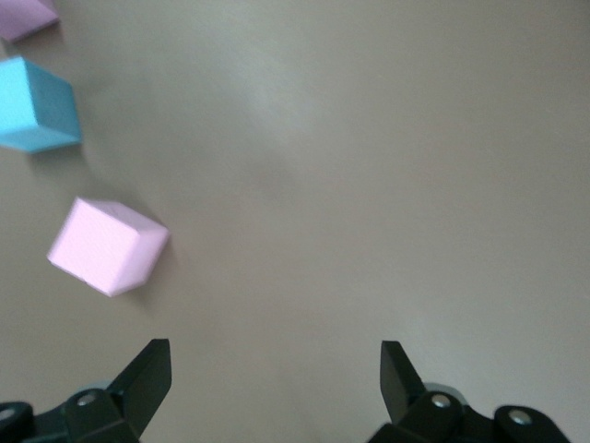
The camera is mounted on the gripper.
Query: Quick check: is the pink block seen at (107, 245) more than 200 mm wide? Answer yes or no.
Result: no
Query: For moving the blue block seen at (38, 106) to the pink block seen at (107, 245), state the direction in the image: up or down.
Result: down
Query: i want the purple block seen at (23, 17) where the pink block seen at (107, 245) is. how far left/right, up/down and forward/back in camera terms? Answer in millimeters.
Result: 109 to the right, 220 down, 50 back
